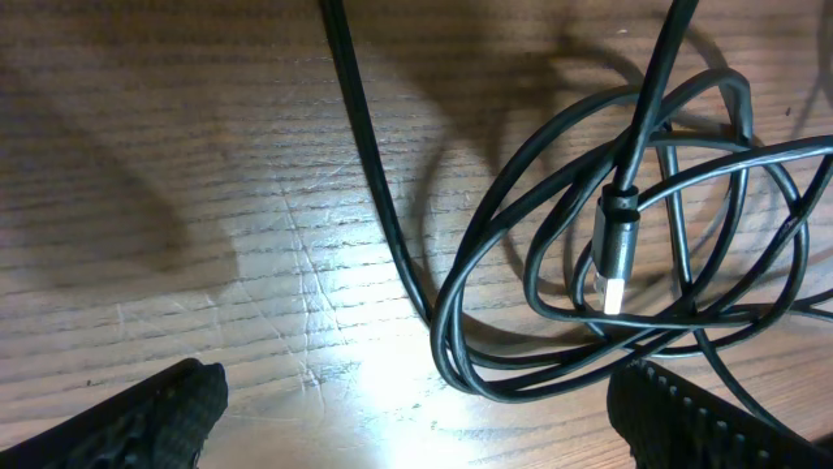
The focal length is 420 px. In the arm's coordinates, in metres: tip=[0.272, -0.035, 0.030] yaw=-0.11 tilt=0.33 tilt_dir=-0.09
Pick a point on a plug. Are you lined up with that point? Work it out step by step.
Plug: at (617, 214)
Spot straight below the gripper: (372, 286)
Error right in the image ≈ 0.050 m
Error up in the image ≈ 0.035 m
Image right, in the arm's axes = (cos(yaw), sin(yaw)) = (cos(-0.11), sin(-0.11)) = (0.994, -0.110)
Image up, in the arm's axes = (-sin(yaw), cos(yaw)) = (0.110, 0.994)
Move = error right × image right + error up × image up = 0.050 × (0.994, -0.110) + 0.035 × (0.110, 0.994) = (0.054, 0.029) m
New position = tip + move = (0.272, -0.035) + (0.054, 0.029) = (0.326, -0.006) m
Length of the move = √(0.054² + 0.029²) = 0.061 m
Lined up (within 0.02 m)? 0.061 ≥ 0.02, so no
